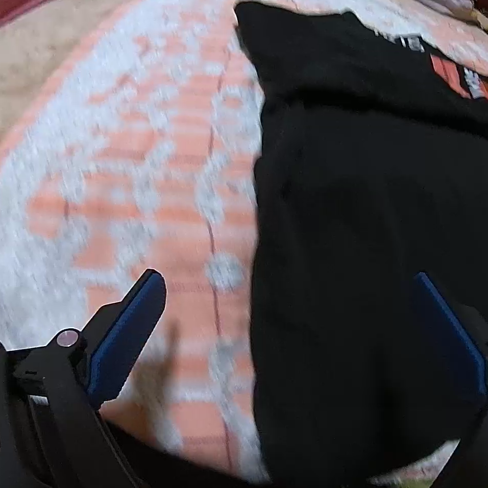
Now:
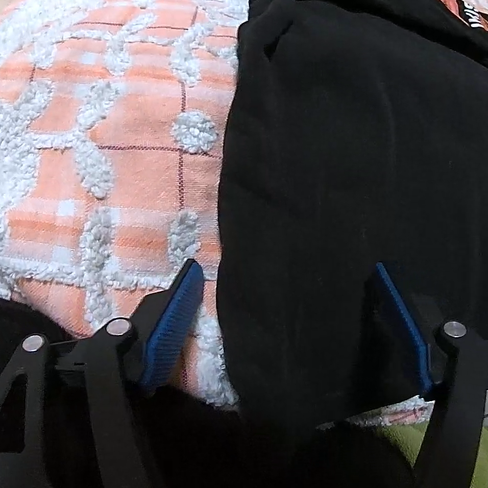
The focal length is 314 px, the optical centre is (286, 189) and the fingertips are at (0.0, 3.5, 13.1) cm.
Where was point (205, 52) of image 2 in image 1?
[226, 188]
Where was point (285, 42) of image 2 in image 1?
[298, 176]
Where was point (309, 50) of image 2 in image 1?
[319, 178]
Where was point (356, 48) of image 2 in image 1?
[363, 171]
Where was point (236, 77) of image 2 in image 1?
[256, 216]
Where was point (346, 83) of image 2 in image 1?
[355, 213]
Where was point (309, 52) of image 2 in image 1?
[319, 179]
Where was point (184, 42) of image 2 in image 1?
[205, 177]
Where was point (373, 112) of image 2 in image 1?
[379, 237]
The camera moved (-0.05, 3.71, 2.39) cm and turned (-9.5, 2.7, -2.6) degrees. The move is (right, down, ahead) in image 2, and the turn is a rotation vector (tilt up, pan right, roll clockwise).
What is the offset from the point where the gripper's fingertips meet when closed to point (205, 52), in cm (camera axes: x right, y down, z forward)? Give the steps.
In image 1: (226, 188)
Lens distortion: too large to triangulate
Depth ≈ 14.4 cm
Right of the camera ≈ -4.0 cm
Down from the camera ≈ -6.9 cm
Offset = (right, down, depth) - fingertips = (-4.0, -6.9, 14.4) - (0.0, 3.5, 13.1) = (-4.0, -10.4, 1.3) cm
Between the fingers? no
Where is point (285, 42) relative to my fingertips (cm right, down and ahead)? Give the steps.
In image 1: (298, 176)
Lens distortion: too large to triangulate
Depth ≈ 13.9 cm
Right of the camera ≈ 0.0 cm
Down from the camera ≈ -7.0 cm
Offset = (right, down, depth) - fingertips = (0.0, -7.0, 13.9) - (0.0, 3.5, 13.1) = (0.0, -10.5, 0.8) cm
Between the fingers? no
